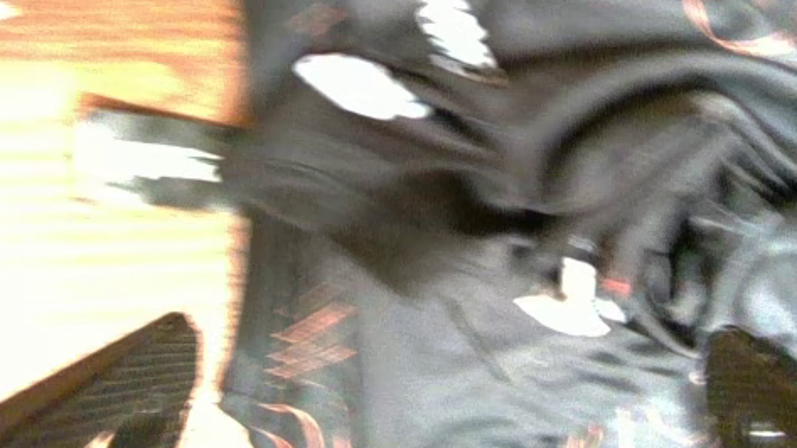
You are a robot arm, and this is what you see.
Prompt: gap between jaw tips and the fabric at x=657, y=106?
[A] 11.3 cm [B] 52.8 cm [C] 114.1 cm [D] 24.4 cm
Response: [A] 11.3 cm

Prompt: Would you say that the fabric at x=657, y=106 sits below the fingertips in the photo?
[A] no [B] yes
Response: [A] no

